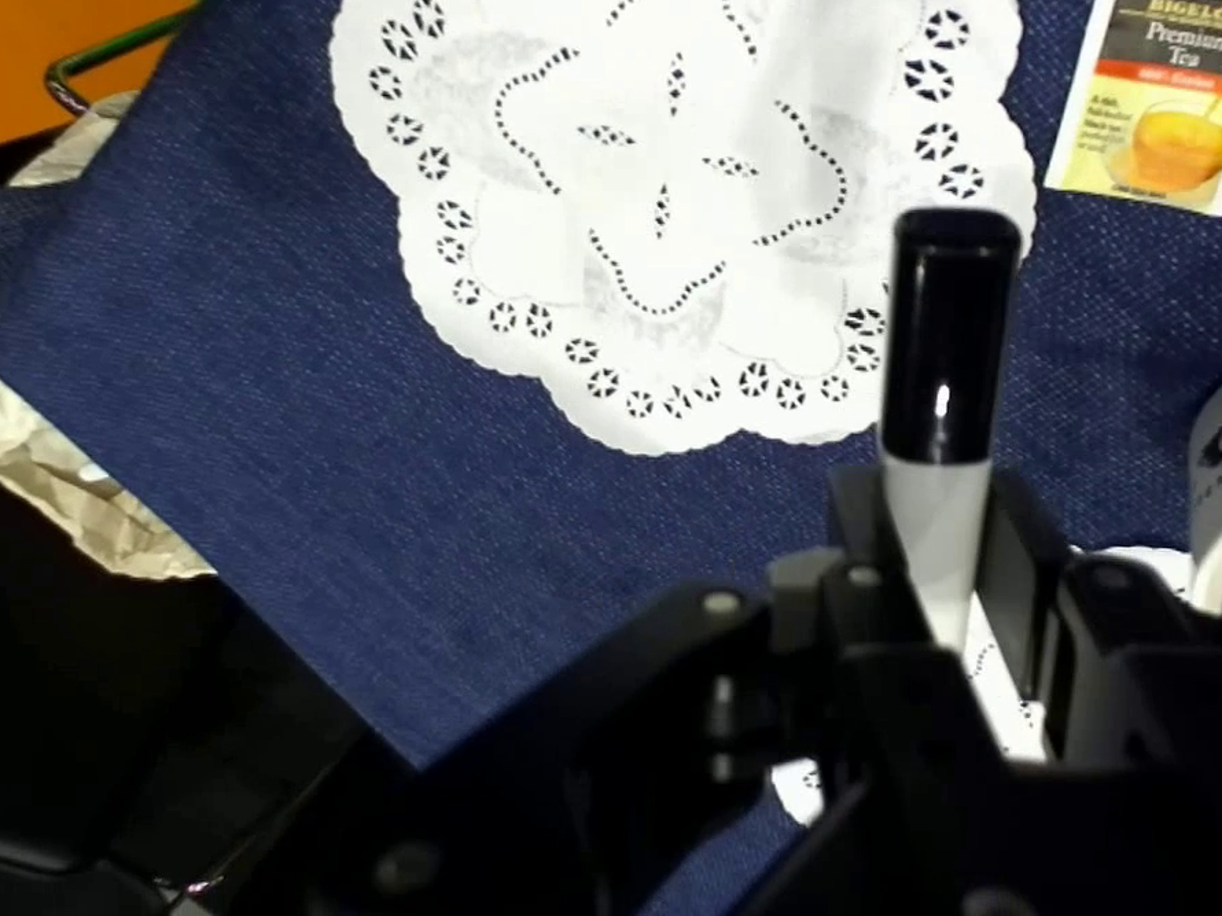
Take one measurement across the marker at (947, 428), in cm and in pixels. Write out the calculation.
Real span ≈ 1.7 cm
Endpoints: (880, 424), (991, 432)
Span in pixels = √((991 - 880)² + (432 - 424)²) = 111 px
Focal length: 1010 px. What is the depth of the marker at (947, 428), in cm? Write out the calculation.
Depth = focal length · real span / span in pixels = 1010 · 1.7 / 111 = 15.5 cm
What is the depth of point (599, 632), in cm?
49.2
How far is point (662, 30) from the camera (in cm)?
32.5
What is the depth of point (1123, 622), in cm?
11.7
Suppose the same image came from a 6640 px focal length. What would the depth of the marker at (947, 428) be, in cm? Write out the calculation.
Depth = focal length · real span / span in pixels = 6640 · 1.7 / 111 = 101.7 cm
